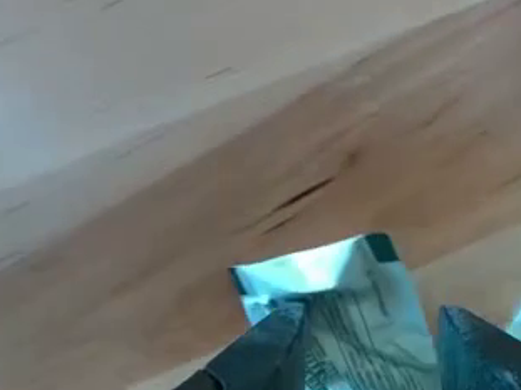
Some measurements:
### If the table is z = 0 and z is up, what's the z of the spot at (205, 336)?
0.000 meters

